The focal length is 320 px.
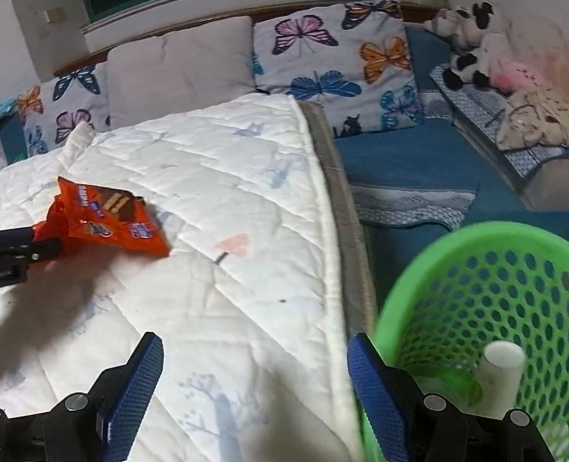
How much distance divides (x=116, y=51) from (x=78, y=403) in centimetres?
133.7

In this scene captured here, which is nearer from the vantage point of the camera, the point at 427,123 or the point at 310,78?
the point at 310,78

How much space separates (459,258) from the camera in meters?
0.217

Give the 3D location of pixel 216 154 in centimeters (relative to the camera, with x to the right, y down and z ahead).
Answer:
(-8.0, -9.2, 37.0)

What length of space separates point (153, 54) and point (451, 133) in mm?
1105

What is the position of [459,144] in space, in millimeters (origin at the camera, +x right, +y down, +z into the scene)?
(604, -304, 953)

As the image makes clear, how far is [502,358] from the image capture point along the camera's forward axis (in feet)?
0.844

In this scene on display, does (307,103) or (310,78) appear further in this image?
(310,78)

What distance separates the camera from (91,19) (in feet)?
4.984

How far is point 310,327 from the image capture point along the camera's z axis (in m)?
0.189

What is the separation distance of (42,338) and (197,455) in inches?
6.62

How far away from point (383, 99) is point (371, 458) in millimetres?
1090

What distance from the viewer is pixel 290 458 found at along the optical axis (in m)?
0.131

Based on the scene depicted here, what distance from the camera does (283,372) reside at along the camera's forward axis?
16.9cm

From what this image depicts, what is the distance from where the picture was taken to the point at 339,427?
140 millimetres

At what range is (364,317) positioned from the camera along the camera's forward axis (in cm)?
20.1

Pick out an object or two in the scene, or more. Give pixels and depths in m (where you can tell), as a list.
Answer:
- wrapper [107,221]: 0.236 m
- green basket [564,294]
- white cup [501,377]: 0.246 m

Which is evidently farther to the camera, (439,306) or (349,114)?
(349,114)
